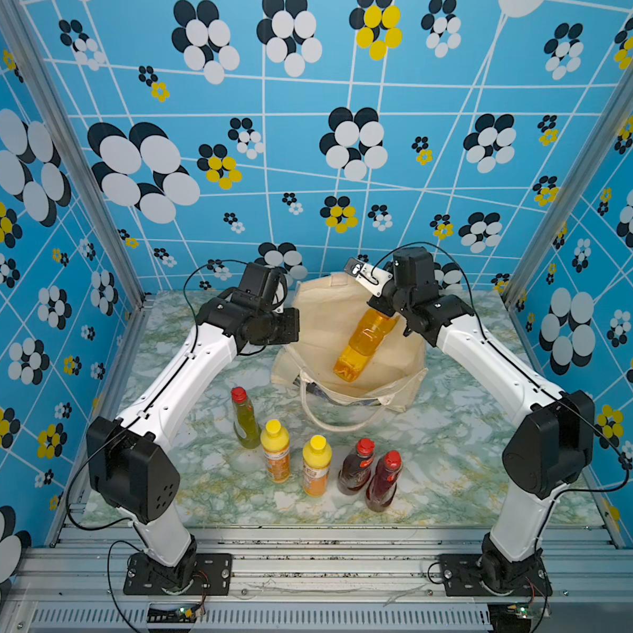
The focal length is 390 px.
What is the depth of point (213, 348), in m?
0.533
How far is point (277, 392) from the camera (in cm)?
101.4
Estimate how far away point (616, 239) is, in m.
0.849
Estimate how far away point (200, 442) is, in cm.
92.9
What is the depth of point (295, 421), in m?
0.967
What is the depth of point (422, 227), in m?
1.087
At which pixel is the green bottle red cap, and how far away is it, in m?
(247, 430), 0.819 m
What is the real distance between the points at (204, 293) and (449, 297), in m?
0.827
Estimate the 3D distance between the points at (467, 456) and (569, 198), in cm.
68.1
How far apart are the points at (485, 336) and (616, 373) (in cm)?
50.3
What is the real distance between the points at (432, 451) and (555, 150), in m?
0.760
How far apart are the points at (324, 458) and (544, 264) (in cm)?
87.1
